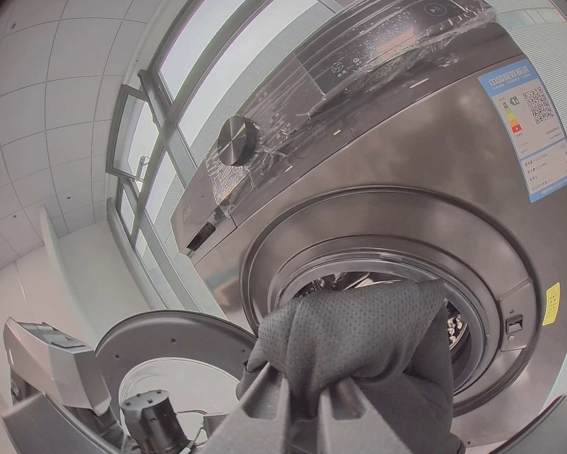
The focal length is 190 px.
Prompt: Seen from the camera, which is farther off, the spot at (218,171) or the spot at (421,244)?
Response: spot at (218,171)

Prompt: The spot at (403,173) or the spot at (168,358): which one is farther away from the camera?
Response: spot at (168,358)

Prompt: Are the camera and the spot at (366,137) less than 300 mm apart?
Response: Yes.

Prompt: Work out how far the spot at (221,225) is from the camera's viewpoint. Answer in mm. No need to be exact. Just the number.
Response: 283

Prompt: Estimate the distance between the camera and the spot at (439,150). Answer in mm. No need to be exact. Just the number.
Response: 115

Prompt: how far the spot at (218,171) from the spot at (439,150)
Answer in mm. No need to be exact. Just the number.
Response: 249

